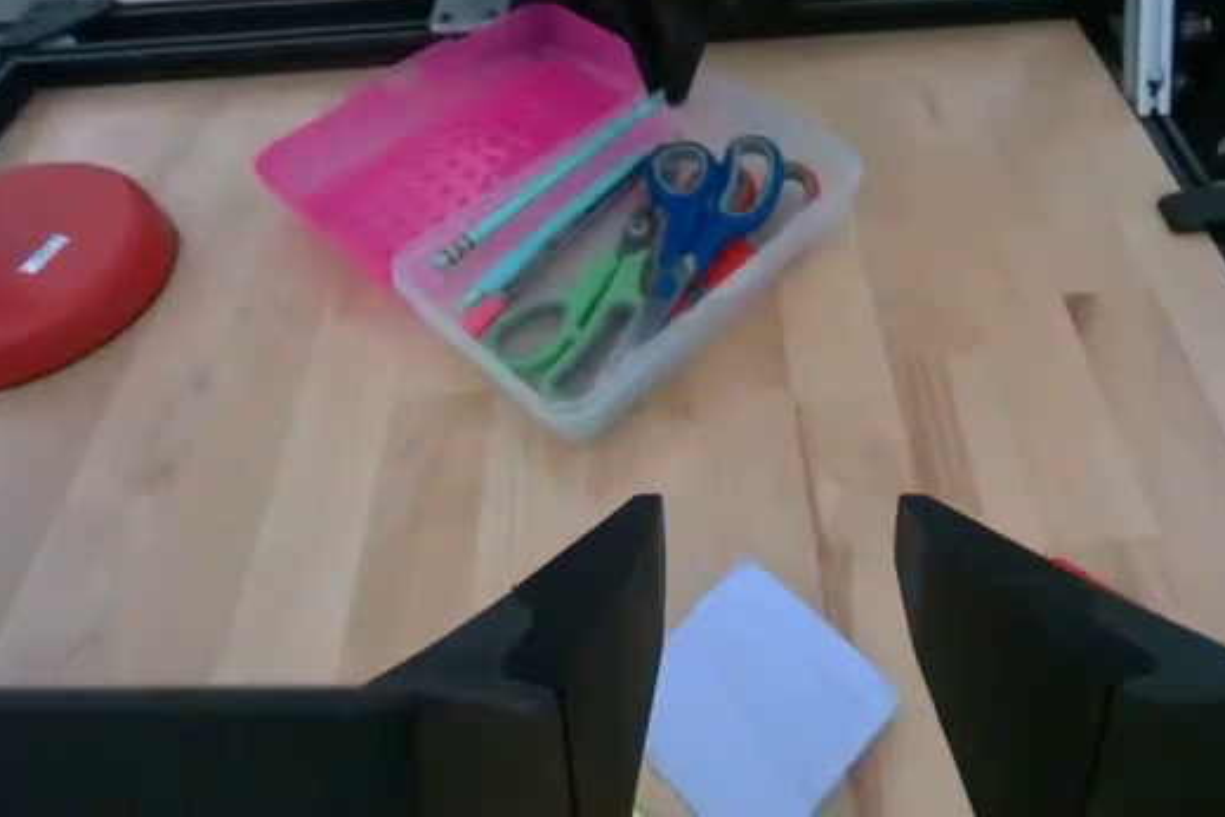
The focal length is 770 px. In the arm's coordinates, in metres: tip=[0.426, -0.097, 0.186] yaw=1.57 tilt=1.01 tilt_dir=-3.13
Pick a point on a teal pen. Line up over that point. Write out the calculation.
Teal pen: pixel (610, 133)
Spot straight below the gripper: (758, 791)
Offset right in the picture ≈ -0.069 m
Offset up in the picture ≈ 0.312 m
Picture right, in the arm's axes = (cos(yaw), sin(yaw)) = (cos(1.57), sin(1.57)) = (0.001, 1.000)
Picture up, in the arm's axes = (-sin(yaw), cos(yaw)) = (-1.000, 0.001)
Move = offset right × picture right + offset up × picture up = -0.069 × (0.001, 1.000) + 0.312 × (-1.000, 0.001) = (-0.312, -0.069) m
Target = tip + move = (0.426, -0.097) + (-0.312, -0.069) = (0.114, -0.166) m
Distance to move = √((-0.312)² + (-0.069)²) = 0.320 m
Lined up before moving (within 0.02 m)? 0.320 ≥ 0.02, so no
